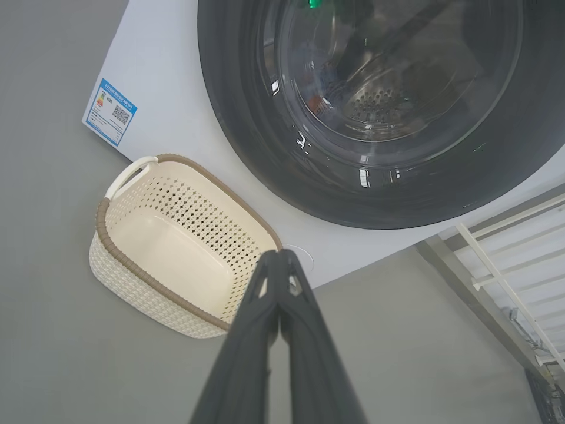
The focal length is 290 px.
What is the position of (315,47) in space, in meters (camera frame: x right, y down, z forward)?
(0.042, -0.212, 0.365)

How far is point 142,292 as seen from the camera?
14.57 inches

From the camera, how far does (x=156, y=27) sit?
1.209 feet

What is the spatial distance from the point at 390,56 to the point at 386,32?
0.028 meters

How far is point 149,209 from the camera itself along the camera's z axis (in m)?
0.524

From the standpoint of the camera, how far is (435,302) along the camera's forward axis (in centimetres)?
128.6

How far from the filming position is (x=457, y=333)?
4.236 feet

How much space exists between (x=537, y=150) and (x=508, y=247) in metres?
1.451

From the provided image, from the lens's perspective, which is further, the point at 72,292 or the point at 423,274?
the point at 423,274

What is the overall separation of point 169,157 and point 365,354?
0.689 meters

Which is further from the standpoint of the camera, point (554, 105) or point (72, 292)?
point (72, 292)

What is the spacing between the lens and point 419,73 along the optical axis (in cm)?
35.3

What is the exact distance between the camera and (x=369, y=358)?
2.516 feet

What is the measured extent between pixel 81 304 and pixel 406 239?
52.0 cm

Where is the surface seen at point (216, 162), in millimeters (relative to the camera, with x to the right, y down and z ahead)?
(-114, -83, 492)

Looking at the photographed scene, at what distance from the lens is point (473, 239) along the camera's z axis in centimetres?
147.5

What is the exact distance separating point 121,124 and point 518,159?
588 millimetres

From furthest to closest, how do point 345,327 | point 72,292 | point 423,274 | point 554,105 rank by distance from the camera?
1. point 423,274
2. point 345,327
3. point 72,292
4. point 554,105

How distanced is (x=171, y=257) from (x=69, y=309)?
172 millimetres

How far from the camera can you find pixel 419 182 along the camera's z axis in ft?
1.324

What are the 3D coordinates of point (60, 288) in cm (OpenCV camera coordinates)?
(-30.3, 10.4, 38.8)

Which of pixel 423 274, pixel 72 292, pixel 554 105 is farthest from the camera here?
pixel 423 274

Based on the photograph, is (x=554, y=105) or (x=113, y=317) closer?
(x=554, y=105)
